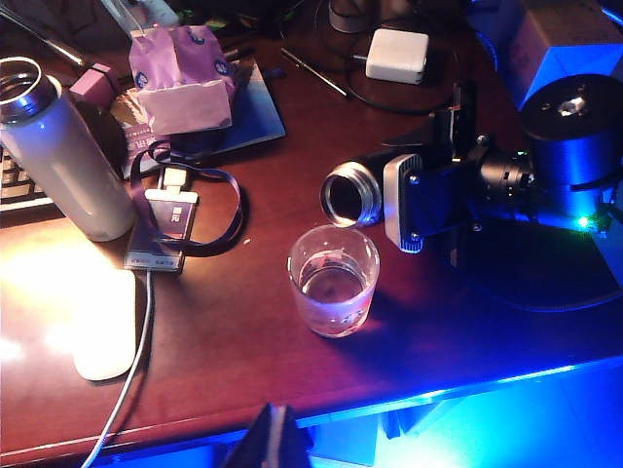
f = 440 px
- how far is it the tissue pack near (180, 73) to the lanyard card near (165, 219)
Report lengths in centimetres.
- 16.7 centimetres or so.
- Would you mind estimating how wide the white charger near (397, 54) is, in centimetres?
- Something like 8.0 centimetres.
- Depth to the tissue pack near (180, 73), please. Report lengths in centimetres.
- About 50.6 centimetres.
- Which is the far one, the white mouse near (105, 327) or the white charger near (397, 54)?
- The more distant is the white charger.
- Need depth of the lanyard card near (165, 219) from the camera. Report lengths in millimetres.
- About 509 millimetres.
